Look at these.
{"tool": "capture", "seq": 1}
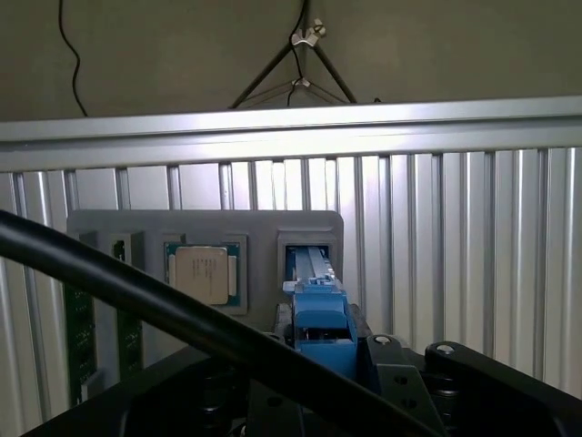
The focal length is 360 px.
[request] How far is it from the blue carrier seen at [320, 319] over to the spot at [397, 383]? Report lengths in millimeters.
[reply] ~35 millimetres
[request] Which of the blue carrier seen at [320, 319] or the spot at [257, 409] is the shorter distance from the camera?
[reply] The spot at [257, 409], I think.
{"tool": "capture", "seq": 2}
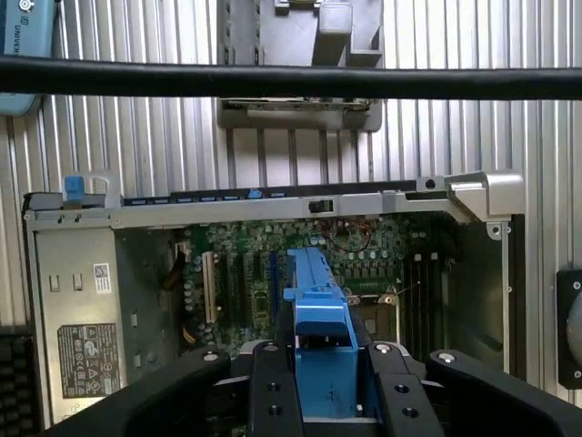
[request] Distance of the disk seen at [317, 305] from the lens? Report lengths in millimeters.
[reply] Its depth is about 126 millimetres.
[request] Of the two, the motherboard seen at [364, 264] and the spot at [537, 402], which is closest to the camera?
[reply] I'd say the spot at [537, 402].
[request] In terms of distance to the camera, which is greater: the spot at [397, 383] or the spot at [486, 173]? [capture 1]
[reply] The spot at [486, 173], it's more distant.
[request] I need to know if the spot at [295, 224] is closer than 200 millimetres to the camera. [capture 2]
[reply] No.
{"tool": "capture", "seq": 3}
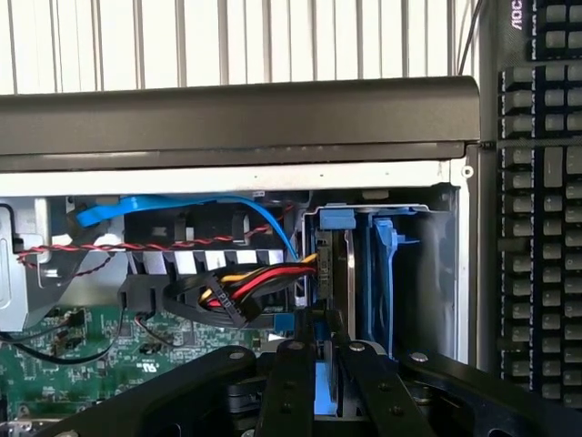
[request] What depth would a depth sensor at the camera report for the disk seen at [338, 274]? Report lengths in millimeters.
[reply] Depth: 176 millimetres.
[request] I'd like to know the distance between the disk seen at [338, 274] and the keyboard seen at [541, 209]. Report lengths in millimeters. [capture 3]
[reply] ~211 millimetres
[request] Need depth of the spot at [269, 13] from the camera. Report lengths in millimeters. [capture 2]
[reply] Around 439 millimetres.
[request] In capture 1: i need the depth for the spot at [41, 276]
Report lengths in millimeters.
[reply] Roughly 278 millimetres.
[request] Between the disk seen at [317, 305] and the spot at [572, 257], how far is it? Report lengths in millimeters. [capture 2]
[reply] Around 502 millimetres.
